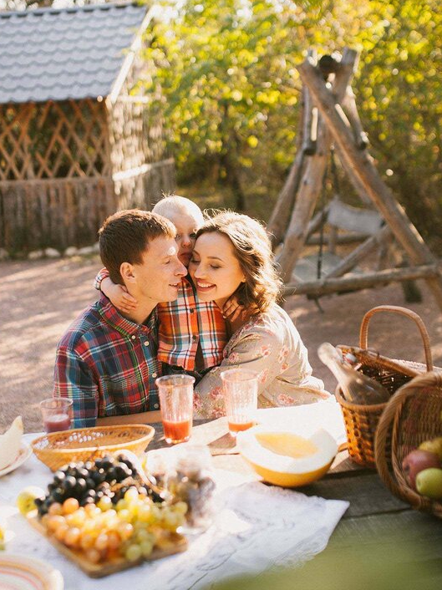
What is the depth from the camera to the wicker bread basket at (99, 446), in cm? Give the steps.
Edge pixels: (33, 452), (155, 433)
Physical size across the line of sight: about 33.6 cm
Size in pixels = sqrt((155 - 33)^2 + (452 - 433)^2) = 123 px
Focal length: about 730 px
Depth = focal length * physical size / size in pixels = 730 * 33.6 / 123 = 199.4 cm
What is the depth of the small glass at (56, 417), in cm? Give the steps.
Edge pixels: (54, 397), (54, 432)
Physical size across the line of sight: about 10.1 cm
Size in pixels = 432 - 397 = 35 px
Depth = focal length * physical size / size in pixels = 730 * 10.1 / 35 = 210.7 cm
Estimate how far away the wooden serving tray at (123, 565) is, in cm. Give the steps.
Edge pixels: (27, 521), (187, 546)
Physical size across the line of sight: about 33.1 cm
Size in pixels = sqrt((187 - 27)^2 + (546 - 521)^2) = 162 px
Depth = focal length * physical size / size in pixels = 730 * 33.1 / 162 = 149.2 cm
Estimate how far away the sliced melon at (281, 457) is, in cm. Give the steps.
Edge pixels: (239, 452), (338, 452)
Physical size across the line of sight: about 24.8 cm
Size in pixels = 338 - 239 = 99 px
Depth = focal length * physical size / size in pixels = 730 * 24.8 / 99 = 182.9 cm
